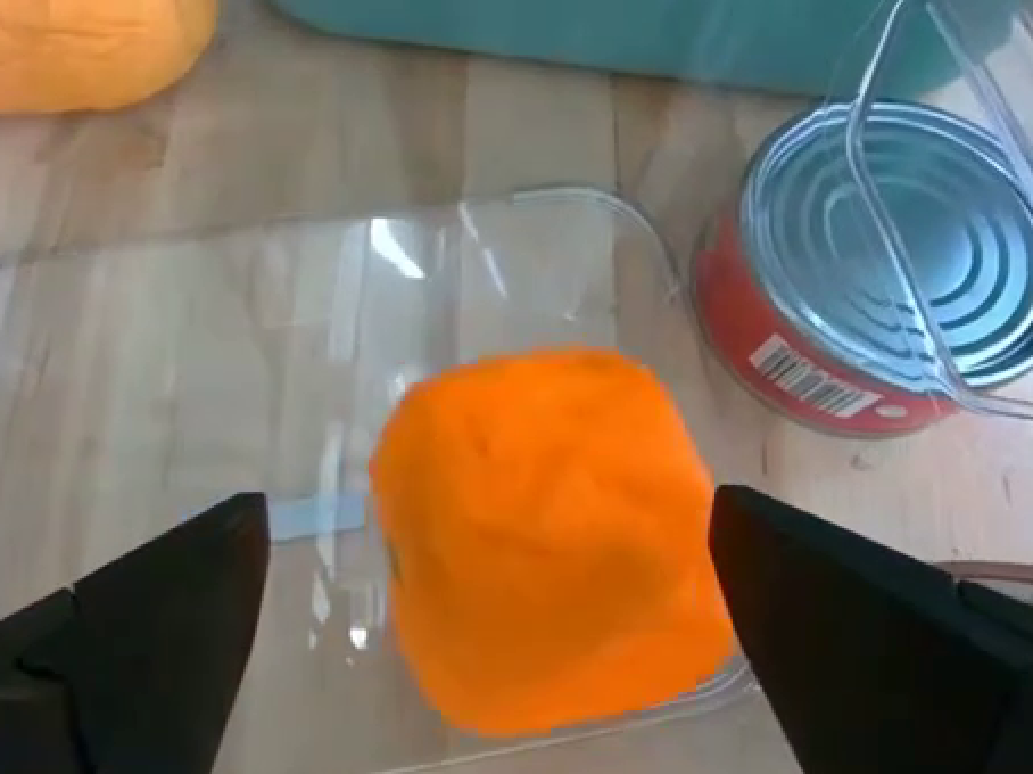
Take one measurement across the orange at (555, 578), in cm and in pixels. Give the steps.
True span ~ 7.0 cm
Opposite edges: (524, 354), (575, 721)
Apparent span = sqrt((575 - 524)**2 + (721 - 354)**2) = 371 px
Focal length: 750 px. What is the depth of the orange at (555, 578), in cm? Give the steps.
Distance from the camera = focal length * true span / apparent span = 750 * 7.0 / 371 = 14.2 cm
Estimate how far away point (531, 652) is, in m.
0.131
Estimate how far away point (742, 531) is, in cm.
10.1
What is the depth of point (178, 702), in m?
0.076
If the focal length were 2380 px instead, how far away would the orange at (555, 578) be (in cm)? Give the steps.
Distance from the camera = focal length * true span / apparent span = 2380 * 7.0 / 371 = 44.9 cm
